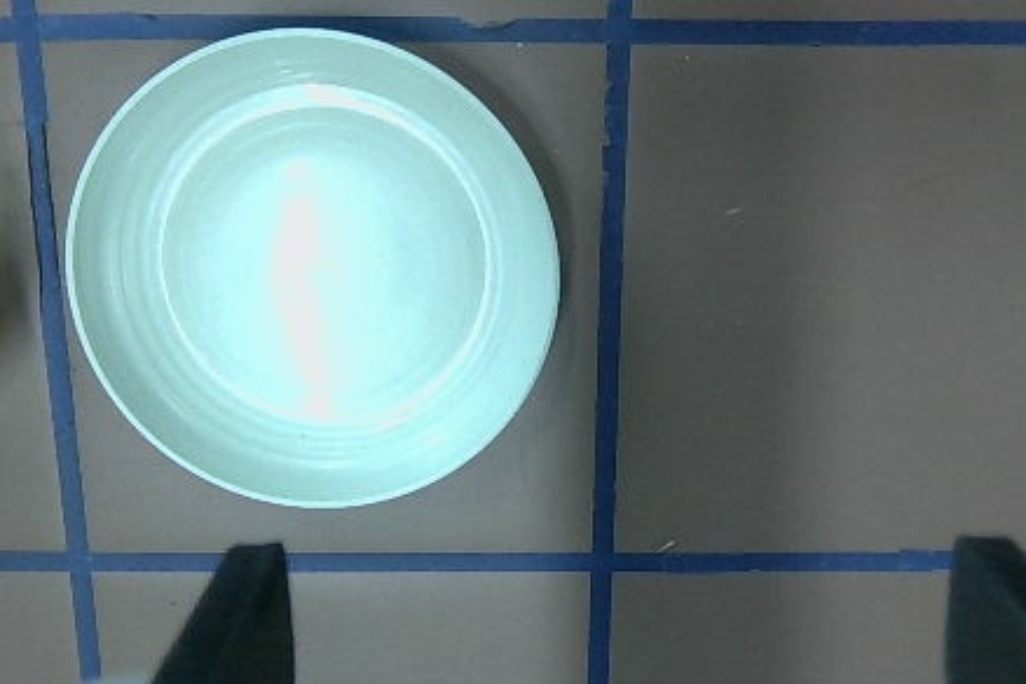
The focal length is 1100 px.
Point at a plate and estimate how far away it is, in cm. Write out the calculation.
Location: (315, 240)
Endpoints: (136, 93), (485, 442)
Span in the image = √((485 − 136)² + (442 − 93)²) = 494 px
Physical span ≈ 19.8 cm
Distance = focal length × physical span ÷ span in the image = 1100 × 19.8 ÷ 494 = 44.1 cm
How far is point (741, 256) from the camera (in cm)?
46.8
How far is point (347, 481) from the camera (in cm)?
47.0
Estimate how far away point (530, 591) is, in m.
0.507
